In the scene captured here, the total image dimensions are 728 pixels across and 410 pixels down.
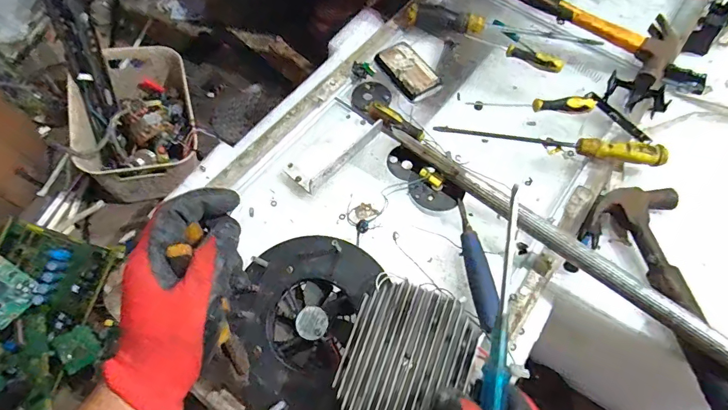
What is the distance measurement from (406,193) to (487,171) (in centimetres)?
11.1

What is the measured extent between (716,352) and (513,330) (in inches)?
7.23

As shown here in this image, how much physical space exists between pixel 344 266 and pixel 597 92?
46.3 cm

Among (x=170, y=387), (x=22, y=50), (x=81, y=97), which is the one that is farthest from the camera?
(x=22, y=50)

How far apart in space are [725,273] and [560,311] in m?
0.196

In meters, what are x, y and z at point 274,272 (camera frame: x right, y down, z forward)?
(-0.092, 0.070, 0.421)

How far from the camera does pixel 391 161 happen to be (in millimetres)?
539

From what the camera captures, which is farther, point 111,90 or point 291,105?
point 111,90

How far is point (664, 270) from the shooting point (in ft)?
1.497

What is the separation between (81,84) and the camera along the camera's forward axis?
75.3 centimetres

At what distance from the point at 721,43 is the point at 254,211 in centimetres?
78.5

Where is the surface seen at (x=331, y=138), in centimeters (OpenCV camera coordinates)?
(-4.4, -9.1, 56.0)

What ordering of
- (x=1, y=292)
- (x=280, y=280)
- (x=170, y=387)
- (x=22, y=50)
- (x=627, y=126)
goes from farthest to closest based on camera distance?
(x=22, y=50)
(x=1, y=292)
(x=627, y=126)
(x=280, y=280)
(x=170, y=387)

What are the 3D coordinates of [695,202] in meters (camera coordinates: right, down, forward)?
(0.427, -0.004, 0.529)

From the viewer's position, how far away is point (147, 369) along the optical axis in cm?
26.2

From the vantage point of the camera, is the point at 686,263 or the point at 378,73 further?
the point at 378,73

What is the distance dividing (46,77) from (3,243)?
17.24 inches

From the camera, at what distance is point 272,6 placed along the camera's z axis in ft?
3.445

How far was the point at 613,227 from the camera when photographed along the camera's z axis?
52.0 centimetres

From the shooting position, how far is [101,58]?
31.53 inches

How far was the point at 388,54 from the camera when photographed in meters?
0.596

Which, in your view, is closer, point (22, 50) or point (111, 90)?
point (111, 90)

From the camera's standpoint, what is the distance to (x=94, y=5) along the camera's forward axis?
105.8 cm
